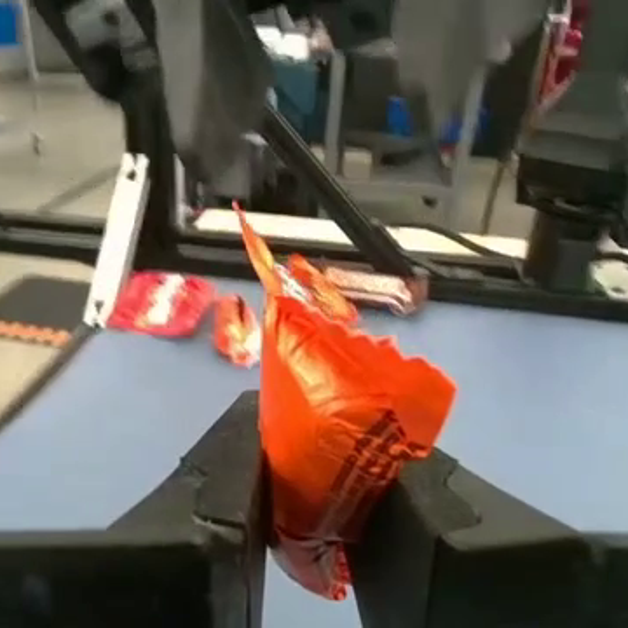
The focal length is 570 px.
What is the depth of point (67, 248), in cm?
55.1
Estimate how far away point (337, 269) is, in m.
0.494
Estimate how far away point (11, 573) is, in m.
0.035
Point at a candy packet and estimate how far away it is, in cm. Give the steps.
Position in the image: (318, 522)
Edges: (260, 419), (451, 406)
Apparent size = sqrt((451 - 260)^2 + (419 - 406)^2) = 191 px
Actual size: about 2.6 cm
Depth = focal length * actual size / apparent size = 570 * 2.6 / 191 = 7.8 cm
